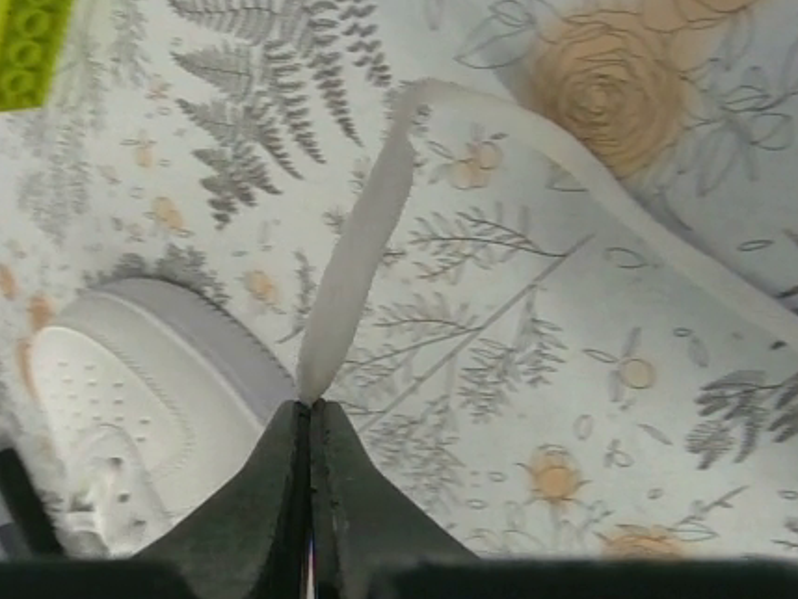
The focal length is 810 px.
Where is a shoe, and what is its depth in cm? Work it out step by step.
Location: (162, 387)
Opposite edges: (65, 469), (229, 317)
Size in the image = sqrt((229 - 65)^2 + (469 - 317)^2) = 224 px
Real size ≈ 8.7 cm
Depth = focal length * real size / size in the image = 810 * 8.7 / 224 = 31.5 cm
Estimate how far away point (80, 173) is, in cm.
38.1
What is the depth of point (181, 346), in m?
0.306
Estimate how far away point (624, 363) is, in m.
0.229
